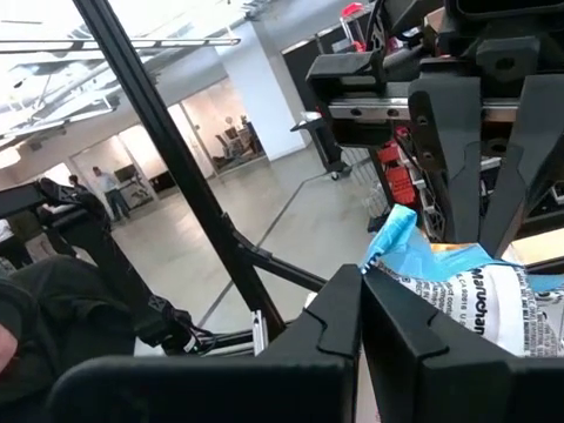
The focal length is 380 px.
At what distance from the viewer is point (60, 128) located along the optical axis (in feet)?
17.941

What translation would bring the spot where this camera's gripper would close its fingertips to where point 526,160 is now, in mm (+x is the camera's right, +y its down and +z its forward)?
(67, -38, 22)

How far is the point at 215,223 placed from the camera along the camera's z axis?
0.649m

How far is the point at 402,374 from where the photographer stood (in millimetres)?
65

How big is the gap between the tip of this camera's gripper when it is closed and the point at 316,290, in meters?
0.552

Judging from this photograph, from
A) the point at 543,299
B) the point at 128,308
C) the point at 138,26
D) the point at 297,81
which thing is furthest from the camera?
the point at 297,81

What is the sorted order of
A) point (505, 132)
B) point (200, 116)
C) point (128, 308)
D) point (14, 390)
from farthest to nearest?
point (200, 116) → point (14, 390) → point (128, 308) → point (505, 132)

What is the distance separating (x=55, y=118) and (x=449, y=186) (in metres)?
6.195

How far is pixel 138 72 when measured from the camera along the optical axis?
1.911 feet

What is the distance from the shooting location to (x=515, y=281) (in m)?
0.104

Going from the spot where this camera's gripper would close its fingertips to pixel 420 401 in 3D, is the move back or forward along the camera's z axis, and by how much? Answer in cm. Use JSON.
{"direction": "back", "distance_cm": 5.0}

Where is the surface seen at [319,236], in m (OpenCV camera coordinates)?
(0.343, 0.229, 3.423)

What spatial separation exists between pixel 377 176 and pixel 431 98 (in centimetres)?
269.9

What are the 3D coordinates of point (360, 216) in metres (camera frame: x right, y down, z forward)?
(0.715, 0.048, 3.396)

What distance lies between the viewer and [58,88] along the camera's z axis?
5.255 meters

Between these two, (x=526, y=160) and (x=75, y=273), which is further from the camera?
(x=75, y=273)

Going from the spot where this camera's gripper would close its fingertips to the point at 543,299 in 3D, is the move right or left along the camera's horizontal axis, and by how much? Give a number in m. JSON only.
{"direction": "right", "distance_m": 0.058}

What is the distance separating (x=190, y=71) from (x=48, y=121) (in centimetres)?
198.3

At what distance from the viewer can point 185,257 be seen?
4733 mm

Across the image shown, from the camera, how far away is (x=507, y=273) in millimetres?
105

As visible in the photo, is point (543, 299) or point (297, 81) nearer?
point (543, 299)

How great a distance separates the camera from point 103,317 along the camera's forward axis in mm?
1235

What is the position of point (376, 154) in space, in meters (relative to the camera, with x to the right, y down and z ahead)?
(0.686, -0.411, 2.688)

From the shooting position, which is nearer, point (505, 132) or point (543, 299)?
point (543, 299)

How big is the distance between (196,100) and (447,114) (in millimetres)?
5971

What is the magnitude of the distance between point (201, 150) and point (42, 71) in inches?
83.14

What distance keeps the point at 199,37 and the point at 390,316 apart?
5798mm
